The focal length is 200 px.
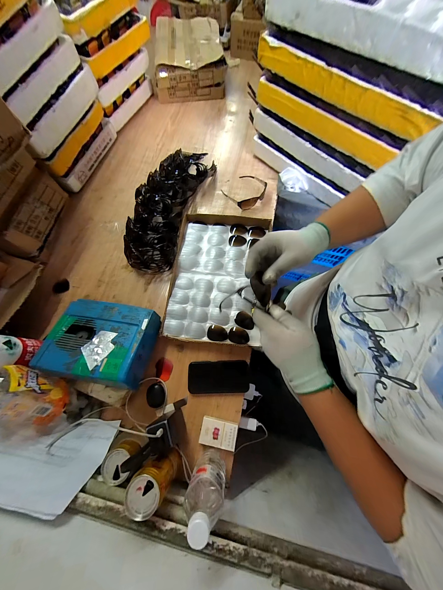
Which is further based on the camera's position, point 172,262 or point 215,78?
point 215,78

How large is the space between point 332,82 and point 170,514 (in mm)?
1036

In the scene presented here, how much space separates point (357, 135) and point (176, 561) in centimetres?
99.3

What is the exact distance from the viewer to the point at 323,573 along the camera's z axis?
0.319m

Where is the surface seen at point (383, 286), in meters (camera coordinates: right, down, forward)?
(0.207, -0.011, 0.252)

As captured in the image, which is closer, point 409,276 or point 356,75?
point 409,276

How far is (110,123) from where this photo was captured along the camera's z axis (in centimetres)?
85.3

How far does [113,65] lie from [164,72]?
0.712 feet

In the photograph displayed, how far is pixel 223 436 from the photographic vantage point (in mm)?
489

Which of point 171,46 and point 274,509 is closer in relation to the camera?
point 274,509

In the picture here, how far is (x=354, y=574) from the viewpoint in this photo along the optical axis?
32.7cm

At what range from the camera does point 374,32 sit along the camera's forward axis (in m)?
0.412

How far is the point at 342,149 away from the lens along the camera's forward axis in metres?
0.586

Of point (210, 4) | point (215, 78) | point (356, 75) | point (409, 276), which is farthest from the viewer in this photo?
point (210, 4)

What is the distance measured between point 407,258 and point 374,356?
0.122 meters

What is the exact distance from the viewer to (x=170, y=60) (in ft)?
2.841

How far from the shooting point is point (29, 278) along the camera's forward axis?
0.611m

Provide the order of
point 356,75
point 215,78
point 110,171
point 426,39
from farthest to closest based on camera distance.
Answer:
point 215,78 > point 110,171 > point 356,75 > point 426,39

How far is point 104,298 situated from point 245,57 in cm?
149.2

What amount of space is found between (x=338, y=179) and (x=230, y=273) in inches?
18.76

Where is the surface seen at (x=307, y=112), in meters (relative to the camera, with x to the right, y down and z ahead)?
(0.254, -0.539, 0.584)

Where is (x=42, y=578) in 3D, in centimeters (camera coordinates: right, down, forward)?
(-24.2, 38.3, 26.7)

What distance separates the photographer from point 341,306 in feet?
0.944
